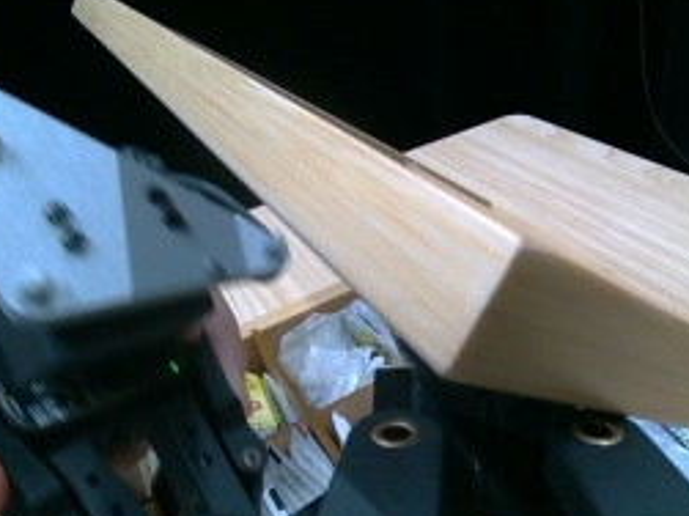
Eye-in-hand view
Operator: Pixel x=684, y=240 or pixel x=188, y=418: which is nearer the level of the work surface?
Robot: It's pixel x=684, y=240.
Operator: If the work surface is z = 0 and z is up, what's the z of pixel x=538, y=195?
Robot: Its height is 0.0 cm.
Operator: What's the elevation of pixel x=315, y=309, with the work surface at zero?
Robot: Its height is 7.3 cm.
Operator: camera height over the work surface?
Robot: The camera is at 26.0 cm.
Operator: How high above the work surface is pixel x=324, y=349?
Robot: It's 6.7 cm up.
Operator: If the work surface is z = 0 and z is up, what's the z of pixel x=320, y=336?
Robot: It's 6.7 cm up.
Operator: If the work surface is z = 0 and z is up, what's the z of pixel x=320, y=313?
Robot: It's 7.0 cm up.
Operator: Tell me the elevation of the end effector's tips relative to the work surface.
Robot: The drop is 18.6 cm.
